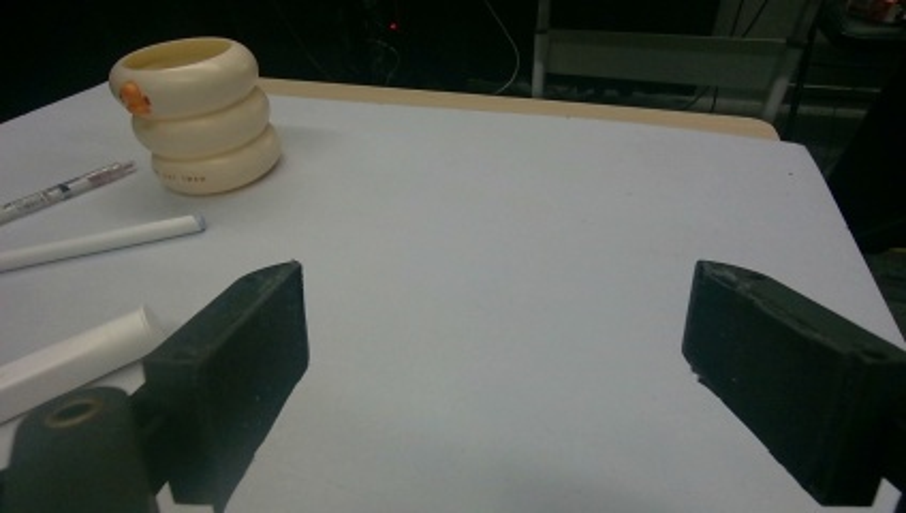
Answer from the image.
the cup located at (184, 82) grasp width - 9.8 cm
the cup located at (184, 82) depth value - 31.8 cm
